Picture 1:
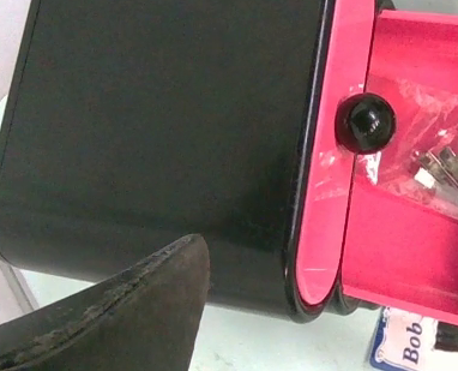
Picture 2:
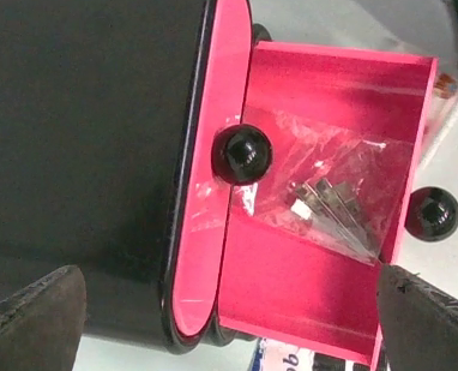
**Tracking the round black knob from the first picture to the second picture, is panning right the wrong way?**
Yes.

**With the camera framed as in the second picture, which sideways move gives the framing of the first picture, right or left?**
Left.

